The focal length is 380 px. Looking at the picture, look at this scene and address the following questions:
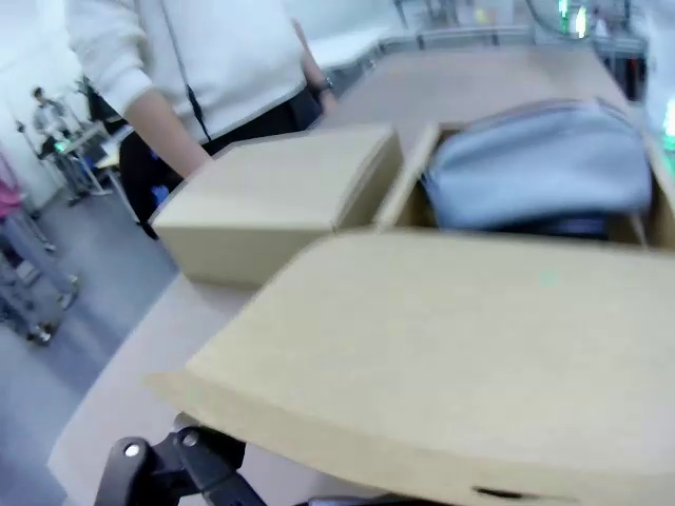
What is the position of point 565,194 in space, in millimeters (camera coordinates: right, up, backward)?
(183, 51, -266)

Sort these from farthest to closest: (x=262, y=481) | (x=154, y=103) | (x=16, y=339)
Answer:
(x=16, y=339)
(x=154, y=103)
(x=262, y=481)

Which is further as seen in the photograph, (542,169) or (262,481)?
(542,169)

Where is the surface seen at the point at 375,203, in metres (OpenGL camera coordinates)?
(0.038, 0.054, -0.374)

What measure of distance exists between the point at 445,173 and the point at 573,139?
0.382 feet

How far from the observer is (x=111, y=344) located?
185.7 cm

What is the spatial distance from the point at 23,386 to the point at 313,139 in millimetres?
2679

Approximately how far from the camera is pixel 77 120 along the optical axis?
13.337 feet

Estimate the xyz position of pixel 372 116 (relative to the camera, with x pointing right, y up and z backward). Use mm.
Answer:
(66, 266, -681)

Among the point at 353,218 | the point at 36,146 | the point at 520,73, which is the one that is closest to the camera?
the point at 353,218

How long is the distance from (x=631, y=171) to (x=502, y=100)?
421 mm

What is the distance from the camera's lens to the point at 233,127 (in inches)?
27.68

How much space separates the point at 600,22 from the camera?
3.952 feet

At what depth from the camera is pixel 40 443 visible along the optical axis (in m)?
1.433

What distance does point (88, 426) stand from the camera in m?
0.317

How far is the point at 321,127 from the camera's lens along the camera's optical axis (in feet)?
2.340

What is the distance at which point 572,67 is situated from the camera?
2.162 ft

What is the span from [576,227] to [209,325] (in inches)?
14.30

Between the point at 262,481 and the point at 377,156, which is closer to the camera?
the point at 262,481

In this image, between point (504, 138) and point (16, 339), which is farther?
point (16, 339)

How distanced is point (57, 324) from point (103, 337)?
0.715 m

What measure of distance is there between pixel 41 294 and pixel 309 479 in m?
3.537

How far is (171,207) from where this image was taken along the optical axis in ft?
1.353
